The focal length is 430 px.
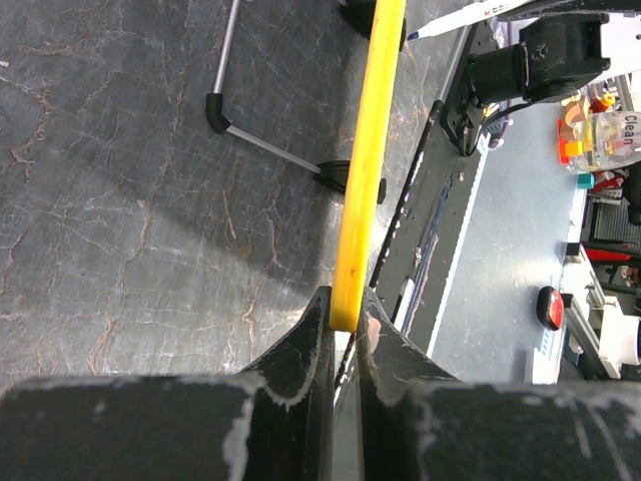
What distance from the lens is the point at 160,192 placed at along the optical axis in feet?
0.88

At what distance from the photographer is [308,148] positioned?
1.158ft

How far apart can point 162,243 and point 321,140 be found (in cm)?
15.9

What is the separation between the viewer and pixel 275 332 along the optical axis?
327 mm

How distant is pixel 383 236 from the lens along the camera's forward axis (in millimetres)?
421

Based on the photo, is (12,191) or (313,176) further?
(313,176)

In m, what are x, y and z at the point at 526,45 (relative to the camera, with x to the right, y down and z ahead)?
(0.228, -0.216, 0.462)

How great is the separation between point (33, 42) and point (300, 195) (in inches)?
7.39

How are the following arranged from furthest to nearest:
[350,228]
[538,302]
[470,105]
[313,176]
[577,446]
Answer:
[538,302] → [470,105] → [313,176] → [350,228] → [577,446]

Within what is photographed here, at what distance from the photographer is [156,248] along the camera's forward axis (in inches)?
10.47

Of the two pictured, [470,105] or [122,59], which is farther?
[470,105]

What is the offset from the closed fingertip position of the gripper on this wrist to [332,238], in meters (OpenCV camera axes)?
(0.002, -0.020, 0.221)

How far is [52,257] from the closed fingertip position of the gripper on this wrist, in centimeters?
16.6

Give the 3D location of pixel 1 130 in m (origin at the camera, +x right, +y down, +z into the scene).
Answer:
(-0.151, -0.052, 0.215)

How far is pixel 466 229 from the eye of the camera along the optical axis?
535 millimetres

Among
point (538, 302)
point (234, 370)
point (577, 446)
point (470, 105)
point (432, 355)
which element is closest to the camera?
point (577, 446)

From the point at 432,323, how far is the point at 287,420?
45.6cm

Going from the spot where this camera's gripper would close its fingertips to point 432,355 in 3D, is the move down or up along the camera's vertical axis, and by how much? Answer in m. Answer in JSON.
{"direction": "down", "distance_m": 0.109}

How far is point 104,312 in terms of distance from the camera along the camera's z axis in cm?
24.6

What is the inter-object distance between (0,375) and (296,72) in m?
0.27

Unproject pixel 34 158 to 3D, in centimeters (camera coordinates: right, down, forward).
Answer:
(-14.2, -4.1, 22.4)

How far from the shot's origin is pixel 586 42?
423mm

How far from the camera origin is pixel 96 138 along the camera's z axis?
9.60 inches

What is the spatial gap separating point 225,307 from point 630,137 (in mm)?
860

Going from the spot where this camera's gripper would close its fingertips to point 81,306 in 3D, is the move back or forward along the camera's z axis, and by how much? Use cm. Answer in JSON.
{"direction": "forward", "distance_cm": 8.9}

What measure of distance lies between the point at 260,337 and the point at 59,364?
4.99 inches

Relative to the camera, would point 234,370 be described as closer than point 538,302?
Yes
